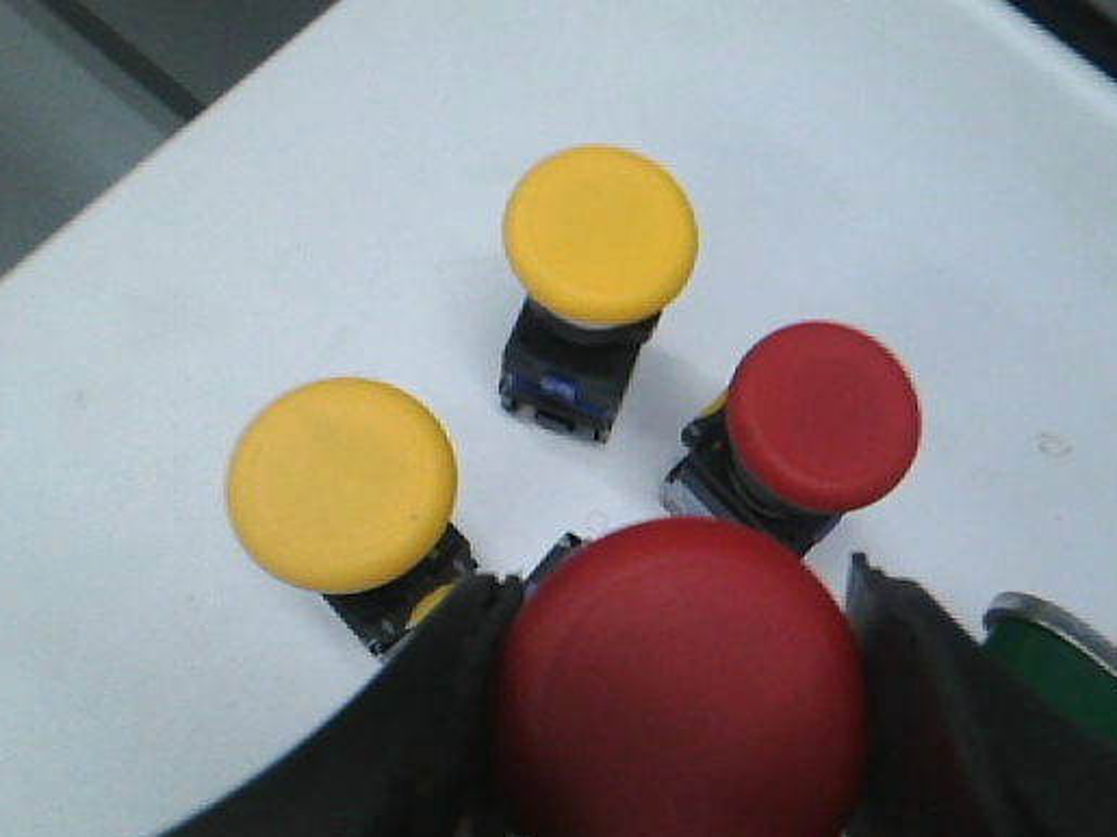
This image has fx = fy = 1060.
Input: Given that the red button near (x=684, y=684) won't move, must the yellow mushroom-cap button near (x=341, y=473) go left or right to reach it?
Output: right
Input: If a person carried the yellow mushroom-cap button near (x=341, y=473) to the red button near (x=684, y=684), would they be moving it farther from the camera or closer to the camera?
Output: closer
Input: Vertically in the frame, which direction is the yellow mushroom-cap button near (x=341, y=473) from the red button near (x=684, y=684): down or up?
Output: up
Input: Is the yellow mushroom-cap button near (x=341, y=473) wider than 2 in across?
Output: no
